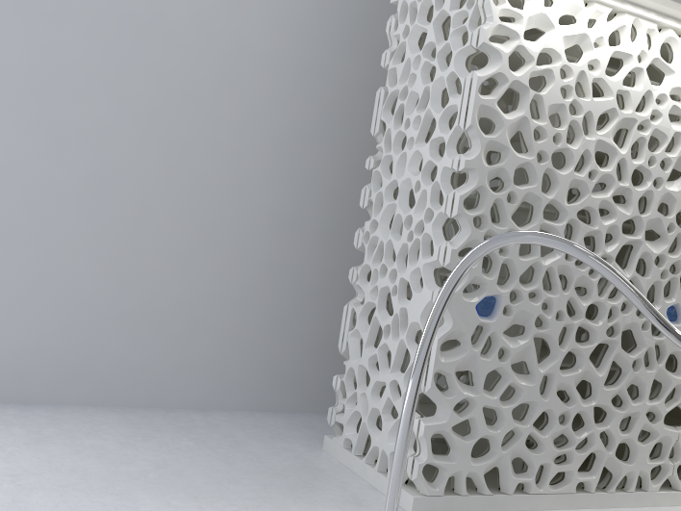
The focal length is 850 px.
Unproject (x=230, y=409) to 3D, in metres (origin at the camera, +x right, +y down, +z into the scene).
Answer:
(-0.85, 1.19, 6.71)

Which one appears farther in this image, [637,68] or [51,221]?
[51,221]

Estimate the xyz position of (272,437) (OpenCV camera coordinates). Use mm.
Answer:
(-474, 1281, 6082)

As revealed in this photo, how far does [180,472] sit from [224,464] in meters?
0.34

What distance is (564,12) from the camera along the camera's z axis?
4963 mm

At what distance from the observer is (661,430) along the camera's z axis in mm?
5572

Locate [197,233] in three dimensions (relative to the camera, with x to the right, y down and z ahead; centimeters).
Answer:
(-106, -17, 647)

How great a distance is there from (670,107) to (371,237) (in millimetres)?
2111

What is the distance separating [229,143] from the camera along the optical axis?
6510 mm

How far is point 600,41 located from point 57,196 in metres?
3.77

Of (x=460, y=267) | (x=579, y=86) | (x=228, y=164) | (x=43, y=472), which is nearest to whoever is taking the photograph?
(x=460, y=267)

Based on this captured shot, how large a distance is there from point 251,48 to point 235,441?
9.51 feet

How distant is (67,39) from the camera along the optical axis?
5.97 meters

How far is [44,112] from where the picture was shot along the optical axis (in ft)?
19.5

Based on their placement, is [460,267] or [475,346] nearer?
[460,267]

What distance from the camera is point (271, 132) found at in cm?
664

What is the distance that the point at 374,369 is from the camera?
547cm

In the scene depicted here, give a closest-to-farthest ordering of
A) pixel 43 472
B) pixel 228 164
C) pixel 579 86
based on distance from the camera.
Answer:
1. pixel 43 472
2. pixel 579 86
3. pixel 228 164

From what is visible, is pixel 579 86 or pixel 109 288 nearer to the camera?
pixel 579 86

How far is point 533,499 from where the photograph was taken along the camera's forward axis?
5.17 m

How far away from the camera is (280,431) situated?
6.28 metres

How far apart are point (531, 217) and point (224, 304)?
2606mm

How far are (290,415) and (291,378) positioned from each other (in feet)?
0.94
